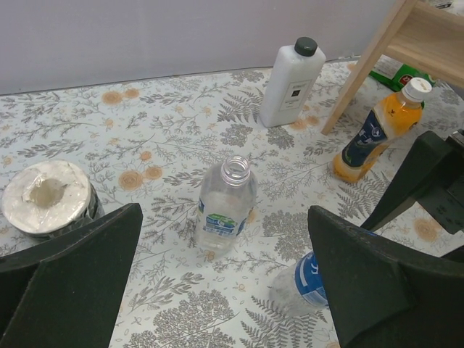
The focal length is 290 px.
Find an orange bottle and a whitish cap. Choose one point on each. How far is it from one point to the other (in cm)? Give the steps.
Orange bottle: at (396, 114), depth ≈ 39.9 cm
Whitish cap: at (417, 87), depth ≈ 37.5 cm
Difference in the image plane ≈ 3.3 cm
Depth difference = 39.9 − 37.5 = 2.4 cm
Total distance = √(difference in the image plane² + depth difference²) = √(3.3² + 2.4²) = 4.1 cm
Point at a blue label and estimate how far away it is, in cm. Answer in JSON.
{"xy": [371, 135], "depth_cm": 44.2}
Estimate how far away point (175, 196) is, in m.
0.48
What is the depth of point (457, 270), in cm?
6.7
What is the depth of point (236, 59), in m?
0.69
